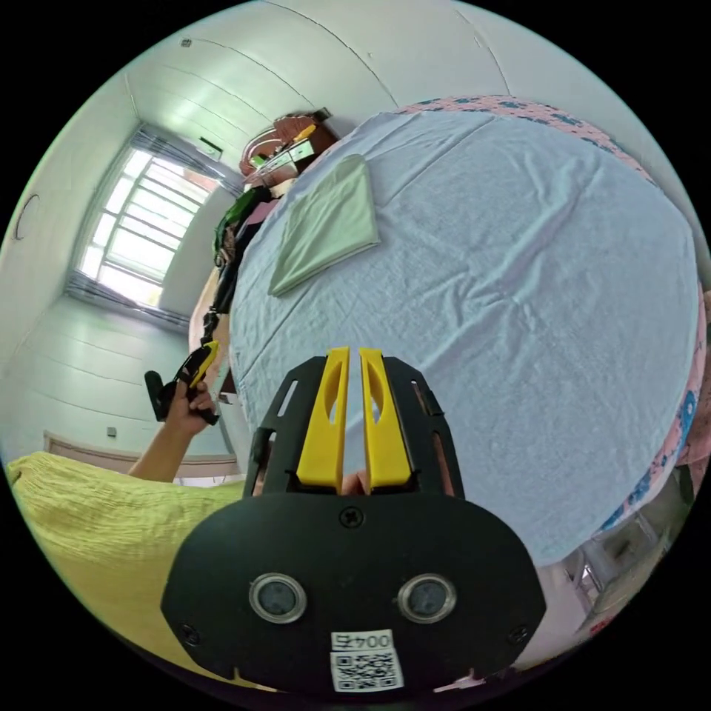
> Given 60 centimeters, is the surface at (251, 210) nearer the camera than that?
No.
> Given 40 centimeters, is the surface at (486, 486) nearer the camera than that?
Yes.
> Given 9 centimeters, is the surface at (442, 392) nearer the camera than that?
No.
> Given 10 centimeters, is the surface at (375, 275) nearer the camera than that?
No.
